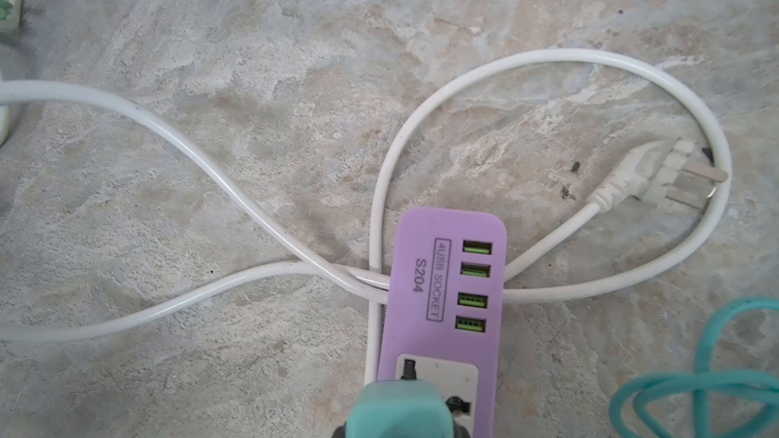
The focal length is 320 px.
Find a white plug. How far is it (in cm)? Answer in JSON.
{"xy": [645, 175], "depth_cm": 17.2}
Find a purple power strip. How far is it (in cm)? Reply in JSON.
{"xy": [445, 272], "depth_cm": 14.1}
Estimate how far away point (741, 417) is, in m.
0.16
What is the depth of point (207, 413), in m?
0.17
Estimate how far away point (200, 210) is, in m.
0.21
